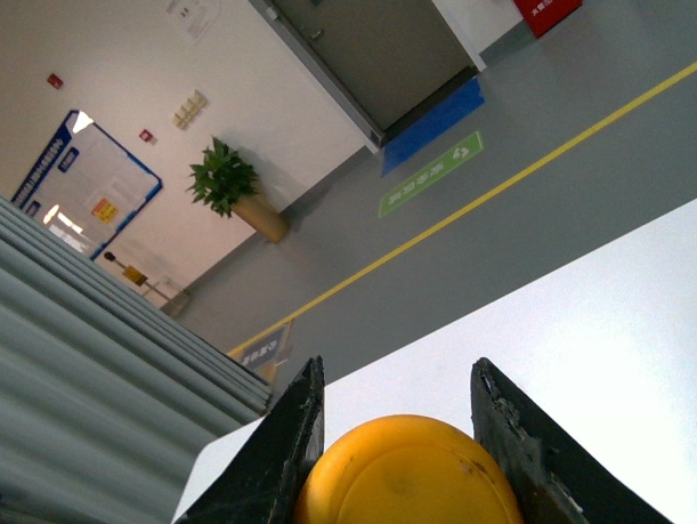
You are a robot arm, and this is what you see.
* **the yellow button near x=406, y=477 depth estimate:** 0.07m
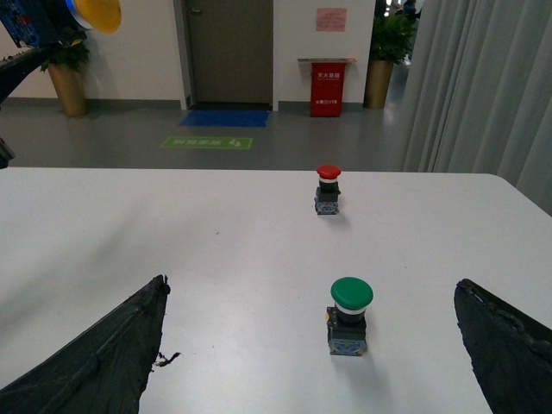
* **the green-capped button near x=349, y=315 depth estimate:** 0.30m
